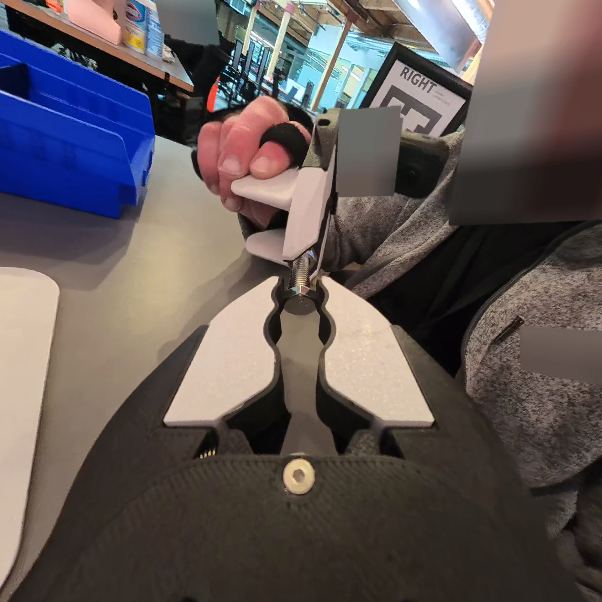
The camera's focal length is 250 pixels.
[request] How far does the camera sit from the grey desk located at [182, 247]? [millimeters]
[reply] 331 millimeters.
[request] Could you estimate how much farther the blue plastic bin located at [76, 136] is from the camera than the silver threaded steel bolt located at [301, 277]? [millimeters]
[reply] 106 millimeters.
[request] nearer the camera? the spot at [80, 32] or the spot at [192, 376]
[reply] The spot at [192, 376].
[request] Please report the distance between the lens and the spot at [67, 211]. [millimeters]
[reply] 286 millimeters.
